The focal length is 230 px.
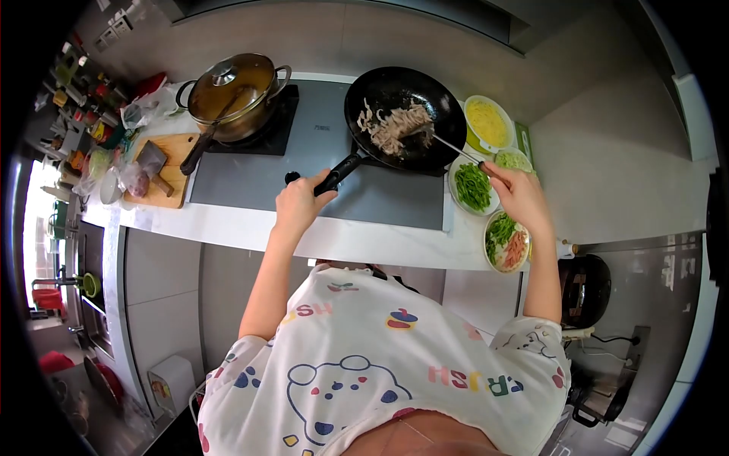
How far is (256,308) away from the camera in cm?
34.9

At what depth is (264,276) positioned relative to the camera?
1.180ft

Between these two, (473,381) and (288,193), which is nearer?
(473,381)

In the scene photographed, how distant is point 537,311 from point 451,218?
15.53 inches

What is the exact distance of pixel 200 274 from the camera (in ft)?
4.120

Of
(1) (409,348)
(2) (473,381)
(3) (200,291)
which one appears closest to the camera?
(2) (473,381)

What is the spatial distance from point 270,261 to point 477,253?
1.935 ft

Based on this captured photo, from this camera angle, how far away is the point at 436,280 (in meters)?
1.680

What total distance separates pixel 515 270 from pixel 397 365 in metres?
0.648

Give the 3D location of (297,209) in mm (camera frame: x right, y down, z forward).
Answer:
(-121, -30, 375)

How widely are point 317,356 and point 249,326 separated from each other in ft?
0.629

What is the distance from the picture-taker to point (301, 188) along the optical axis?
1.264ft

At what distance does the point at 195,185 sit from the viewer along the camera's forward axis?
0.557 metres

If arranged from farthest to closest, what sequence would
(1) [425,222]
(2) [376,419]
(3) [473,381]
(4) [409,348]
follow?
(1) [425,222], (4) [409,348], (3) [473,381], (2) [376,419]

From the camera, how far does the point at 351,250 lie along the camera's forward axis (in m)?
0.626

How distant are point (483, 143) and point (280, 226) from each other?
617 millimetres

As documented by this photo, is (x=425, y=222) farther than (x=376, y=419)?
Yes

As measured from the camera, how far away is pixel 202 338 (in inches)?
46.71

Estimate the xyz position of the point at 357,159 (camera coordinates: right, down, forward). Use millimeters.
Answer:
(-28, -143, 483)

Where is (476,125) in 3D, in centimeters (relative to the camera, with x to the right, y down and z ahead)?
(35.2, -33.9, 66.8)

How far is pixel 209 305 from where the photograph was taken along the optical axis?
1319 millimetres

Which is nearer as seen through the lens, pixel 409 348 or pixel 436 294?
pixel 409 348

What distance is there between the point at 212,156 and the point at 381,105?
52.9 centimetres
